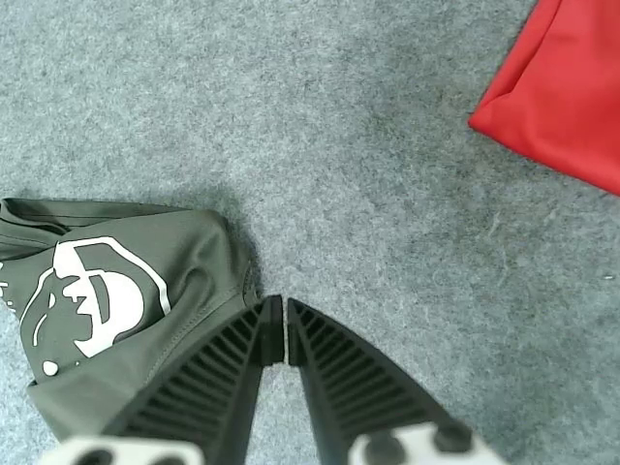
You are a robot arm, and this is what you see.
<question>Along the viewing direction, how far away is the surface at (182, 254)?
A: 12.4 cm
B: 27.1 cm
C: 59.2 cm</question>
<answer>B: 27.1 cm</answer>
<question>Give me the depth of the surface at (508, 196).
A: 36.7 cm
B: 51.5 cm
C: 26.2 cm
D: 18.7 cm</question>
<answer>C: 26.2 cm</answer>
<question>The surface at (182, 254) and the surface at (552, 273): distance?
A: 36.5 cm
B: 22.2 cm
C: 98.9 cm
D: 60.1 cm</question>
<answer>B: 22.2 cm</answer>
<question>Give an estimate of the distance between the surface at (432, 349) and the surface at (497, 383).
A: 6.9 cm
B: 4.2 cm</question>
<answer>B: 4.2 cm</answer>
